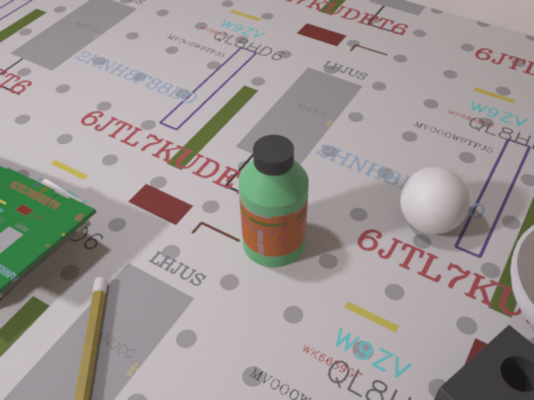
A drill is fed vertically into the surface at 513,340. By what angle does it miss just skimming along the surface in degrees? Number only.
90
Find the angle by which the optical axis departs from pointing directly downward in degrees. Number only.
42
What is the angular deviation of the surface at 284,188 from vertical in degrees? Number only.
33
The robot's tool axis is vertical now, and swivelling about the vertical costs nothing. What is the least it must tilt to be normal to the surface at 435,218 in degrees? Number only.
74
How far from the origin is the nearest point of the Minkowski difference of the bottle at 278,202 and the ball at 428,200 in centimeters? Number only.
8.3
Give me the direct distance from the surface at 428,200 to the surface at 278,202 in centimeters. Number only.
12.9
